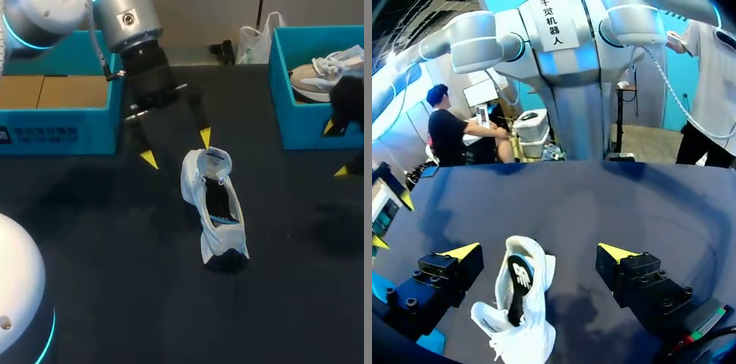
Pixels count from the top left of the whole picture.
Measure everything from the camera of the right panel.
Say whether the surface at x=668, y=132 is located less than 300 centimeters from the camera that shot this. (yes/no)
Yes
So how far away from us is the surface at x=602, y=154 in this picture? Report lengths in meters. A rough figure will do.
The depth is 0.91 meters.
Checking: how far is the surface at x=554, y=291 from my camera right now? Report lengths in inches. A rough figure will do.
11 inches.
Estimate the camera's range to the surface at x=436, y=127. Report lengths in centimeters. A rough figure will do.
The camera is 97 centimeters from the surface at x=436, y=127.
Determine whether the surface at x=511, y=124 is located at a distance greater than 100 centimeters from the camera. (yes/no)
Yes
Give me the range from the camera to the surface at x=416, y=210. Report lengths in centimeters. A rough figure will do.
Around 53 centimeters.
